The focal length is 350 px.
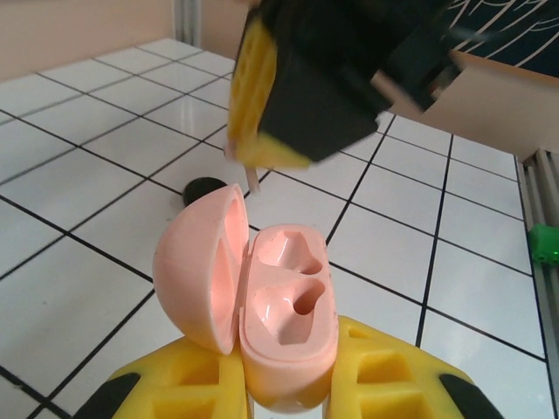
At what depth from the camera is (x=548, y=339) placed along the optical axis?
0.954 ft

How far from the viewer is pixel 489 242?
0.38 metres

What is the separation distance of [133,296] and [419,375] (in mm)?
245

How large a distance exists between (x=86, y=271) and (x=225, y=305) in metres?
0.25

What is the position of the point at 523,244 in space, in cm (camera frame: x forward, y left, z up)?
(38.4, -27.6, -3.8)

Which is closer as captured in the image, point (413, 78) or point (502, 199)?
point (413, 78)

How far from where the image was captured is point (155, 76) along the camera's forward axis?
0.57 m

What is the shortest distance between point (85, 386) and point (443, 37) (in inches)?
10.30

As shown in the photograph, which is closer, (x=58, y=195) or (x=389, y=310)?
(x=389, y=310)

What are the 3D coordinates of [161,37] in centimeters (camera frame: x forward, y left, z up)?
(71.3, 24.3, 36.3)

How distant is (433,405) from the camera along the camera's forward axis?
54 mm

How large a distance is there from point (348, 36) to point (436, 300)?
25.4cm

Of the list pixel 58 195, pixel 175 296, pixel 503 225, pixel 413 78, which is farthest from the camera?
pixel 503 225

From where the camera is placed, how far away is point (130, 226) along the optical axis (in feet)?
1.03

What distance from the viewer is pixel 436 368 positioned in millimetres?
64

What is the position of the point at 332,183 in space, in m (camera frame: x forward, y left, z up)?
(0.416, -0.066, 0.033)

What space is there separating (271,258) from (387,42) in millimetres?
95

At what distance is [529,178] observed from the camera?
1.770 ft

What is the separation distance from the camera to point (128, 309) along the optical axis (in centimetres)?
25.4

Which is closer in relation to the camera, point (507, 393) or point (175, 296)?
point (175, 296)

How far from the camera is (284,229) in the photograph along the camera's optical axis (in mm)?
97

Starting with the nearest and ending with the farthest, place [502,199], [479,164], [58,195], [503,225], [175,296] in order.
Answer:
[175,296]
[58,195]
[503,225]
[502,199]
[479,164]

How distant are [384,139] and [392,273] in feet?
0.89
